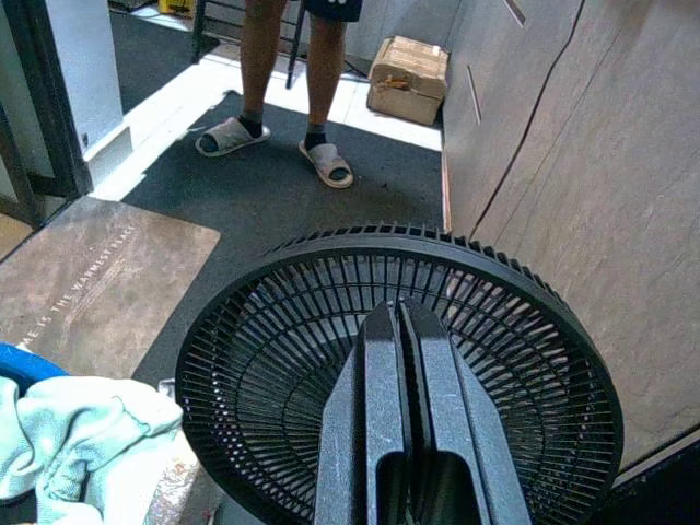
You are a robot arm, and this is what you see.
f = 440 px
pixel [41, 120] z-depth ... 93.9 centimeters
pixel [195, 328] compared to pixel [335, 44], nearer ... pixel [195, 328]
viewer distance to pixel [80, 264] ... 94.4 centimeters
